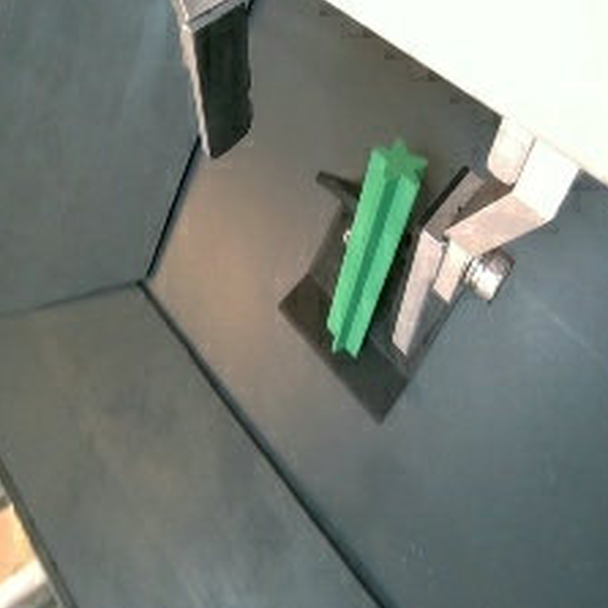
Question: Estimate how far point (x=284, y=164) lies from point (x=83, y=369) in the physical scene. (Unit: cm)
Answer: 28.7 cm

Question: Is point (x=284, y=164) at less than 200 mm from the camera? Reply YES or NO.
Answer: NO

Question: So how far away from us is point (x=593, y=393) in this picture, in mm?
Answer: 320 mm

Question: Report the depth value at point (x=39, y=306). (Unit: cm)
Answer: 50.2 cm

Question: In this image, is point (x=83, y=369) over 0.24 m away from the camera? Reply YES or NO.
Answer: YES

